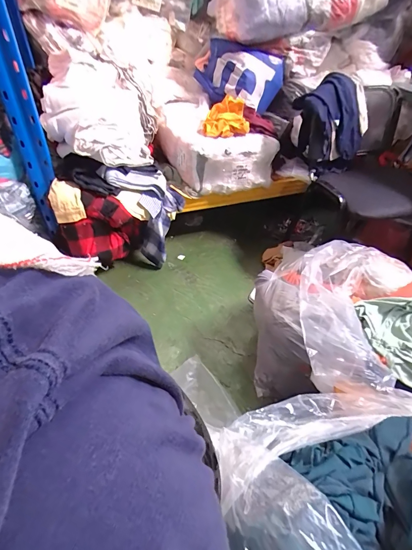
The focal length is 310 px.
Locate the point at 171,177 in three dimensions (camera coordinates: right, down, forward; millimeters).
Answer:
(-164, -471, 1492)

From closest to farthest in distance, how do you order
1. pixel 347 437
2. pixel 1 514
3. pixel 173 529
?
pixel 1 514 → pixel 173 529 → pixel 347 437

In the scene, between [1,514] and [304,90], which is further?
[304,90]

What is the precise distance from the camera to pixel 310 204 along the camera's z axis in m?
1.67

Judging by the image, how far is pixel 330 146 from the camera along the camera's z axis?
1.34 meters

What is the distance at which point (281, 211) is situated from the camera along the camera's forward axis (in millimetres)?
1834

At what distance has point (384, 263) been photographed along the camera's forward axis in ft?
3.32

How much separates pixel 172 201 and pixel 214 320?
0.56 meters

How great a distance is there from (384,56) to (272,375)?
1.62 metres

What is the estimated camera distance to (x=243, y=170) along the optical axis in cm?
140.3

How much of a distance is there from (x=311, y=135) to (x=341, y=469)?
1387 millimetres

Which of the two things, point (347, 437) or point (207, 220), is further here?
point (207, 220)

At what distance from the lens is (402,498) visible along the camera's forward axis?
401 millimetres

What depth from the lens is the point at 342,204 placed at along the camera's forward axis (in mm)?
1253

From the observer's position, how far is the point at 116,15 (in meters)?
1.57

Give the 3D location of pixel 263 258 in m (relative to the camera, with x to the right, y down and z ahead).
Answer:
(0.287, -0.082, 1.552)

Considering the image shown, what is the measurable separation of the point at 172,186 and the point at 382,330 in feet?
3.37

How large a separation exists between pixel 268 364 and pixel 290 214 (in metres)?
1.10

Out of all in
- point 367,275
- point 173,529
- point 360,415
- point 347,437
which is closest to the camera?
point 173,529

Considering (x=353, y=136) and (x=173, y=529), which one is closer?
(x=173, y=529)

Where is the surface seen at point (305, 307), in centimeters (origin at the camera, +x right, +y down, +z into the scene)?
(27.3, 8.9, 84.8)

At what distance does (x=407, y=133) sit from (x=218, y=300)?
124.1 centimetres

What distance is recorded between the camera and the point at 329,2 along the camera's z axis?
57.39 inches
